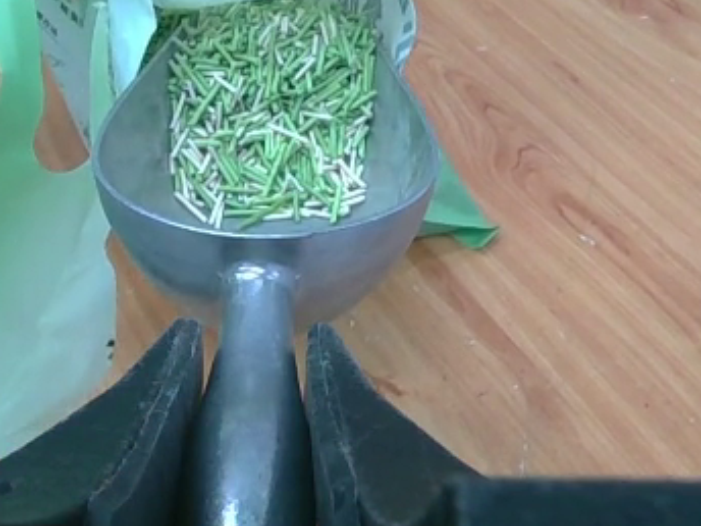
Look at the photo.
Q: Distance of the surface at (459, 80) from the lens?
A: Around 51.3cm.
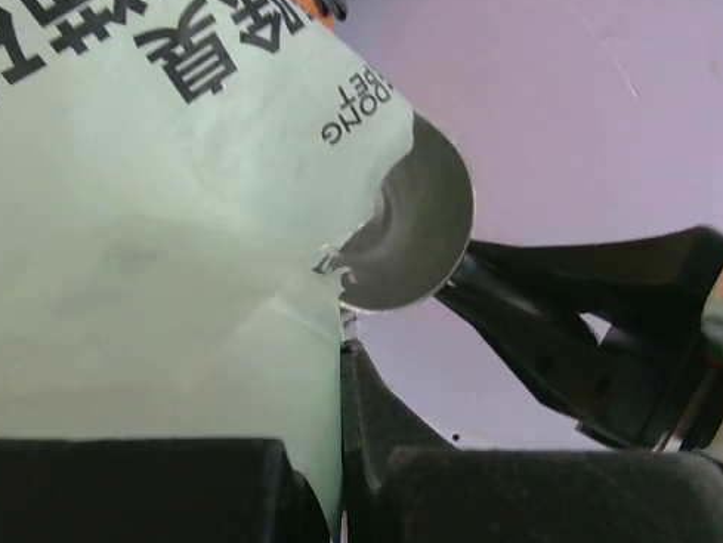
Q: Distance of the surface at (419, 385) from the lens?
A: Around 77.0cm.
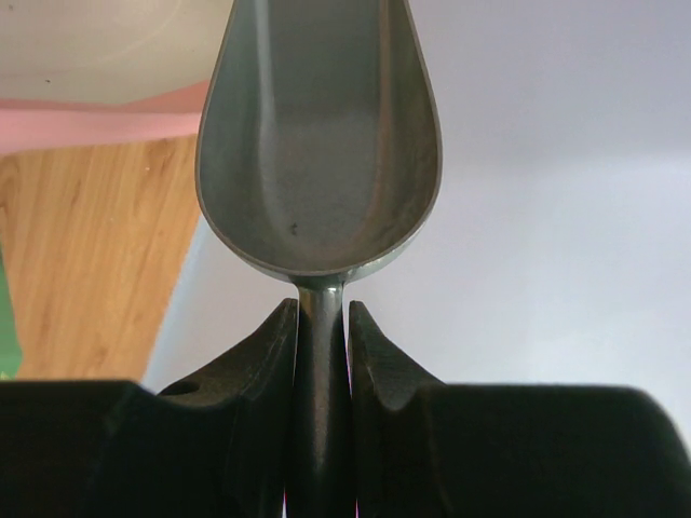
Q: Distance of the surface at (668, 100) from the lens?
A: Around 49.9cm.
